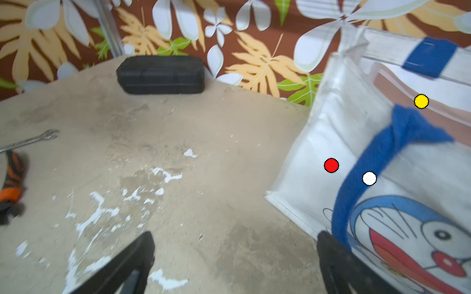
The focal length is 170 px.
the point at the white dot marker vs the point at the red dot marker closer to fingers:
The point at the white dot marker.
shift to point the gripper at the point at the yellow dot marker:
Right by 9.6 in, up by 1.6 in.
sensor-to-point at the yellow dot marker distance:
8.5 in.
